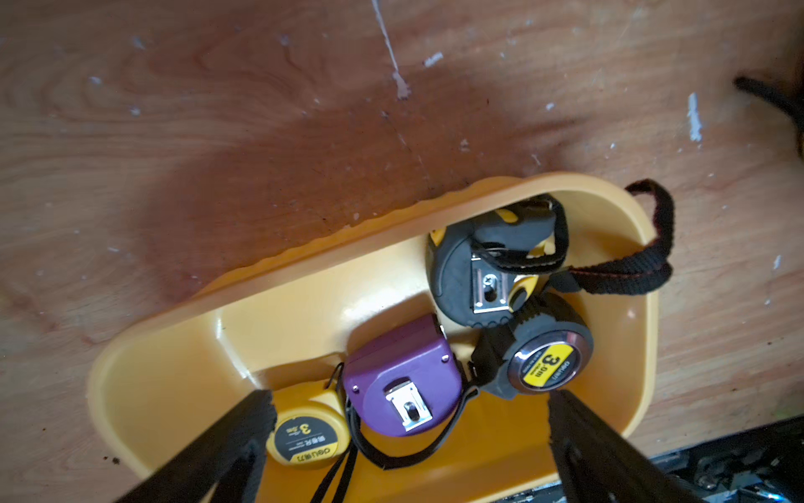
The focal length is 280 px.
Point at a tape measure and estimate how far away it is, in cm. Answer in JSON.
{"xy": [308, 439], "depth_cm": 18.3}
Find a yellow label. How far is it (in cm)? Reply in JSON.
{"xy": [559, 351], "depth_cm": 16.1}
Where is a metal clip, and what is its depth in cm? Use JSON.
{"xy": [403, 395], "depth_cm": 17.2}
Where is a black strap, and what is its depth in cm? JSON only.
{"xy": [635, 275], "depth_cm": 11.8}
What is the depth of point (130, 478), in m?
0.22
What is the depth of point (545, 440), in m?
0.17
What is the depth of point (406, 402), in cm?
17.4
